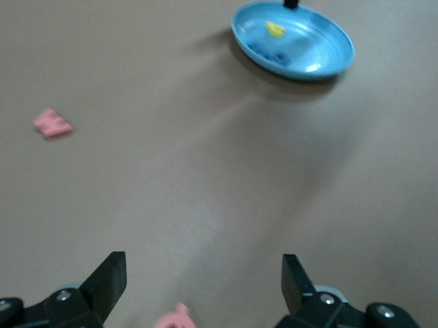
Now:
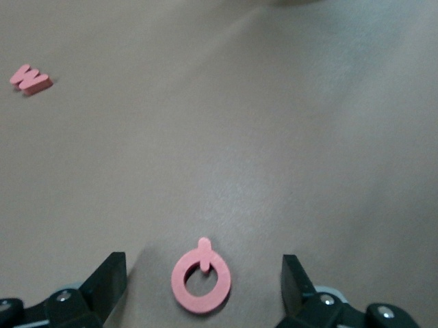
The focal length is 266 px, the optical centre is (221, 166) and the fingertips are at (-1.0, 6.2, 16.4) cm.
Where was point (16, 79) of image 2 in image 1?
[40, 123]
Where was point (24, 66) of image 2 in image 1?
[49, 111]
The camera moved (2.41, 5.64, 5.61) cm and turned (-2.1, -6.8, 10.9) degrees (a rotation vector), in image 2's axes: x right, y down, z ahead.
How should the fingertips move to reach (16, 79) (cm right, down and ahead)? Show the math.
Match in image 1: (40, 123)
Lens distortion: small
Without the rotation = (40, 123) rotated by (2.1, 6.8, -10.9) degrees = (77, 146)
Parallax in y = 146 − 79 = 67 px
Pixels from centre = 146 − 166 = -20 px
Depth = (focal length × move down − pixels from centre × move ahead) / parallax = (266 × 5.64 − (-20) × 5.61) / 67 = (1500.24 − (-112.2)) / 67 = 1612.44 / 67 = 24.1 cm
Right of the camera ≈ -18.8 cm
Down from the camera ≈ -8.0 cm
Offset = (right, down, depth) − fingertips = (-18.8, -8.0, 24.1) − (-1.0, 6.2, 16.4) = (-17.8, -14.2, 7.7) cm
Is that point where the fingertips would close? no
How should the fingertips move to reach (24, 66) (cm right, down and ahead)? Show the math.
Match in image 1: (49, 111)
Lens distortion: small
Without the rotation = (49, 111) rotated by (2.1, 6.8, -10.9) degrees = (82, 134)
Parallax in y = 134 − 66 = 68 px
Pixels from centre = 134 − 166 = -32 px
Depth = (focal length × move down − pixels from centre × move ahead) / parallax = (266 × 5.64 − (-32) × 5.61) / 68 = (1500.24 − (-179.52)) / 68 = 1679.76 / 68 = 24.7 cm
Right of the camera ≈ -18.5 cm
Down from the camera ≈ -9.4 cm
Offset = (right, down, depth) − fingertips = (-18.5, -9.4, 24.7) − (-1.0, 6.2, 16.4) = (-17.5, -15.6, 8.3) cm
Is that point where the fingertips would close? no
